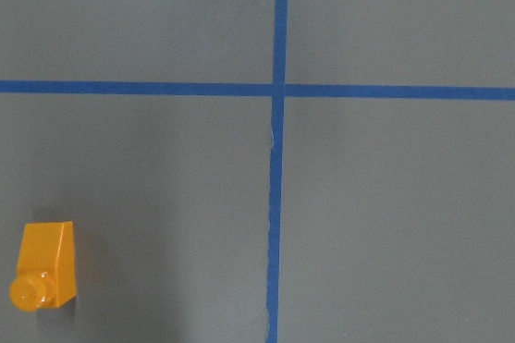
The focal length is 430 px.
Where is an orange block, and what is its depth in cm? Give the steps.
Location: (43, 284)
Edge pixels: (17, 267), (74, 265)
Span in the image = sqrt((74 - 17)^2 + (267 - 265)^2) = 57 px
True span: about 4.3 cm
Distance from the camera = focal length * true span / span in the image = 430 * 4.3 / 57 = 32.4 cm
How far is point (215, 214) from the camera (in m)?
0.350
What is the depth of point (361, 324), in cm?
35.5
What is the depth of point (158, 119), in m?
0.346
